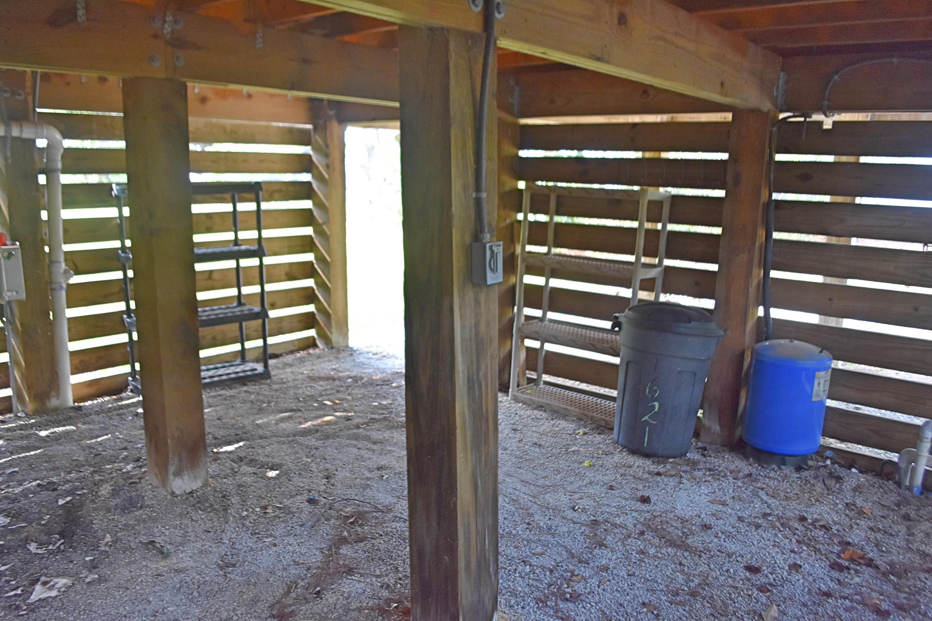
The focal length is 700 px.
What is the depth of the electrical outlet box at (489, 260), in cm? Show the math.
Endpoints: (487, 242), (487, 285)
Physical span ≈ 11.7 cm
Span in pixels = 285 - 242 = 43 px
Depth = focal length × physical span / span in pixels = 700 × 11.7 / 43 = 190.5 cm
